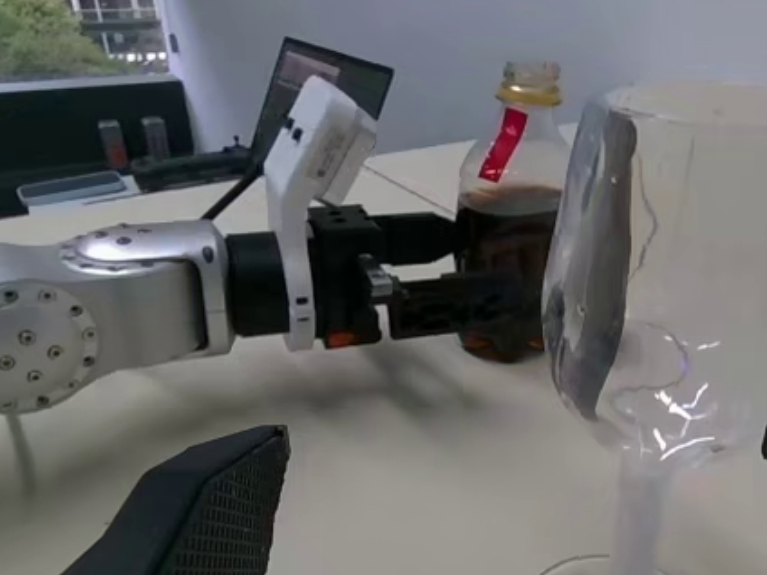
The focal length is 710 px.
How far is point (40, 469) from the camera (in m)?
0.32
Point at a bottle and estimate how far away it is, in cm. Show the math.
Location: (512, 172)
Opposite edges: (487, 359), (528, 63)
Span in pixels = sqrt((528 - 487)^2 + (359 - 63)^2) = 299 px
Actual span: about 15.3 cm
Depth = focal length * actual span / span in pixels = 710 * 15.3 / 299 = 36.3 cm
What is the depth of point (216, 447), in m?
0.09
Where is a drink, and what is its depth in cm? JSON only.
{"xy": [505, 225], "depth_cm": 35.1}
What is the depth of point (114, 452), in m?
0.33
